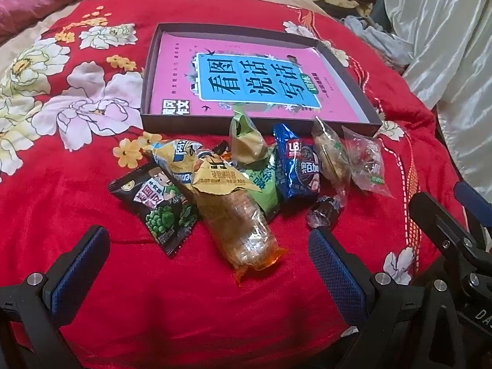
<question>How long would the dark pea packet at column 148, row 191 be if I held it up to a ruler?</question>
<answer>69 mm</answer>
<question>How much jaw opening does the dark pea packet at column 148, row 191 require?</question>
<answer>39 mm</answer>
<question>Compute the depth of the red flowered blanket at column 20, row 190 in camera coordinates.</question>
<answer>180 mm</answer>
